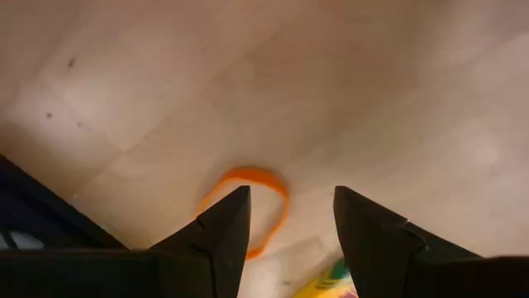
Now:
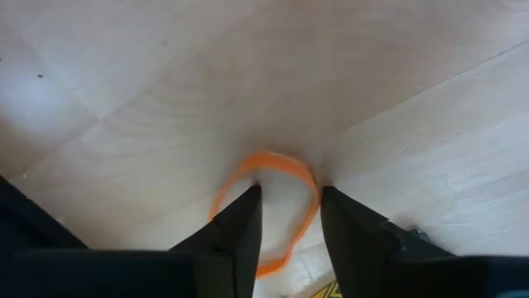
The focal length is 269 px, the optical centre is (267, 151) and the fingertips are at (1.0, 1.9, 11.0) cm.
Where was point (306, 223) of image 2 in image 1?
[279, 224]
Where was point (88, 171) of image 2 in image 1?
[119, 189]
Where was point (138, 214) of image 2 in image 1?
[154, 218]
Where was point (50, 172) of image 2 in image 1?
[93, 192]
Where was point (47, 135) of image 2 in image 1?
[88, 166]
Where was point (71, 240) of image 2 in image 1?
[113, 241]
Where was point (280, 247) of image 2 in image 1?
[259, 239]
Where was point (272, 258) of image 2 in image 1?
[255, 248]
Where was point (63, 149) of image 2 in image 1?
[100, 175]
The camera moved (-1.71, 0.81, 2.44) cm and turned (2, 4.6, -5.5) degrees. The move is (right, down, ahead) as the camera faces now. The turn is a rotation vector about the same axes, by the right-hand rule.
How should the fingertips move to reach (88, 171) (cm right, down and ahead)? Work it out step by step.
Match in image 1: (119, 189)
Lens distortion: small
Corrected for the turn = (119, 189) rotated by (-2, -4.6, 5.5) degrees = (85, 185)
Disparity in y = 185 - 171 = 14 px
Pixels from centre = 185 - 151 = 34 px
Depth = (focal length × move down - pixels from centre × move ahead) / disparity = (269 × 0.81 - 34 × 2.44) / 14 = (217.89 - 82.96) / 14 = 134.93 / 14 = 9.6 cm
Right of the camera = (x - centre x) × depth / focal length = (88 - 267) × 9.6 / 269 = -6.4 cm
Down from the camera = (y - centre y) × depth / focal length = (171 - 151) × 9.6 / 269 = 0.7 cm
Offset = (right, down, depth) - fingertips = (-6.4, 0.7, 9.6) - (1.0, 1.9, 11.0) = (-7.4, -1.2, -1.4) cm
Between the fingers? no
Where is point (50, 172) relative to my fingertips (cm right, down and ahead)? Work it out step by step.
Match in image 1: (93, 192)
Lens distortion: small
Corrected for the turn = (93, 192) rotated by (-2, -4.6, 5.5) degrees = (56, 185)
Disparity in y = 185 - 172 = 13 px
Pixels from centre = 185 - 151 = 34 px
Depth = (focal length × move down - pixels from centre × move ahead) / disparity = (269 × 0.81 - 34 × 2.44) / 13 = (217.89 - 82.96) / 13 = 134.93 / 13 = 10.4 cm
Right of the camera = (x - centre x) × depth / focal length = (50 - 267) × 10.4 / 269 = -8.4 cm
Down from the camera = (y - centre y) × depth / focal length = (172 - 151) × 10.4 / 269 = 0.8 cm
Offset = (right, down, depth) - fingertips = (-8.4, 0.8, 10.4) - (1.0, 1.9, 11.0) = (-9.4, -1.1, -0.6) cm
Between the fingers? no
